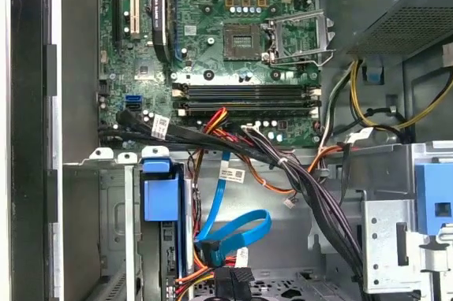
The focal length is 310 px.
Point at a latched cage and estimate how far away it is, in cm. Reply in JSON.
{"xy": [425, 228], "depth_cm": 19.7}
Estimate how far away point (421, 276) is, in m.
0.204
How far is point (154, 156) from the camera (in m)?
0.200
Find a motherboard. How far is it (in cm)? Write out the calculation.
Location: (222, 47)
Edges: (99, 57), (319, 57)
Apparent size = 319 − 99 = 220 px
Real size ≈ 23.9 cm
Depth = focal length × real size / apparent size = 310 × 23.9 / 220 = 33.7 cm
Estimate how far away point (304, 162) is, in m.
0.354
